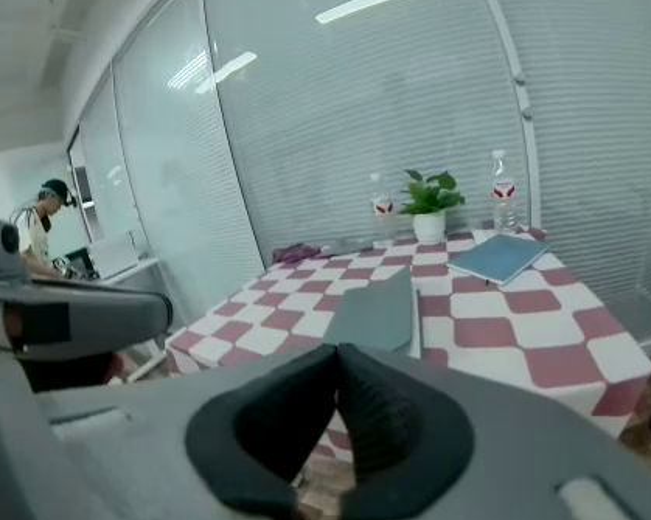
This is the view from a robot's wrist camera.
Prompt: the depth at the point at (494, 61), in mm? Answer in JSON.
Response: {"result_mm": 443}

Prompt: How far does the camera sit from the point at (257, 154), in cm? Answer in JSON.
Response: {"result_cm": 89.1}

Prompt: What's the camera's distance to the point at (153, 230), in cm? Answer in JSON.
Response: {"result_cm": 144.2}

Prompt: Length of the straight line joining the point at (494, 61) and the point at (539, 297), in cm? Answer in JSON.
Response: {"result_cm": 67.6}

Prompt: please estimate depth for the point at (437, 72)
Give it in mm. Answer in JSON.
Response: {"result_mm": 527}

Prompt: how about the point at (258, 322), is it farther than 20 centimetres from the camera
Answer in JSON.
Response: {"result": true}

